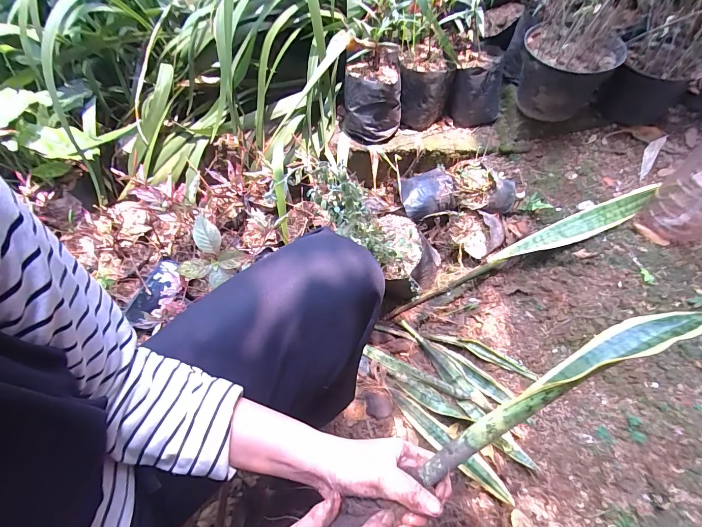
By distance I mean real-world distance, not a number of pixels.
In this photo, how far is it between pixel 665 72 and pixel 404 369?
2.517 ft

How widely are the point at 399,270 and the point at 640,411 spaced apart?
1.434 ft

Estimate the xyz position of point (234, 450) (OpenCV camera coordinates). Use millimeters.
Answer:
(-104, 167, 309)

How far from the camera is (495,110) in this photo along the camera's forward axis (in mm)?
873

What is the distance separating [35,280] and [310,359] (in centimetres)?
21.3

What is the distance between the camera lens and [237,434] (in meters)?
0.310

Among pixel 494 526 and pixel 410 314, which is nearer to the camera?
pixel 494 526

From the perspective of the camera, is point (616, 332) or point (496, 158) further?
point (496, 158)

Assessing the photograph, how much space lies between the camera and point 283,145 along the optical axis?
0.780m

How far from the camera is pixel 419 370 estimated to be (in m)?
0.708

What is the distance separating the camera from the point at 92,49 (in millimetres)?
838

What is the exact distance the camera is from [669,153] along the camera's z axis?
72.6cm

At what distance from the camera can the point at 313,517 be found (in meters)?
0.291

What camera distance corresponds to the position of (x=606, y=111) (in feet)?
2.424

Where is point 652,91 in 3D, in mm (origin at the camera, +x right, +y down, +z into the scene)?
(602, -344, 691)

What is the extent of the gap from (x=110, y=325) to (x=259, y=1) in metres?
0.690

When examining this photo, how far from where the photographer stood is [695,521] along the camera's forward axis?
45.6 centimetres

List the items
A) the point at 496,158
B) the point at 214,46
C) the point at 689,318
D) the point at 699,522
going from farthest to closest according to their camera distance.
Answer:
the point at 496,158
the point at 214,46
the point at 699,522
the point at 689,318

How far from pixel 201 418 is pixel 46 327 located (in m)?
0.151

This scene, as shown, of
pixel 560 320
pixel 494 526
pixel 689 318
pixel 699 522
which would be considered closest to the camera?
pixel 689 318

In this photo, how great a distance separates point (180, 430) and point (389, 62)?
30.76 inches

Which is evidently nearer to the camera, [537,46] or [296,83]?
[537,46]

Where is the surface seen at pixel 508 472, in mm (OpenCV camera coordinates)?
(268, 355, 589)
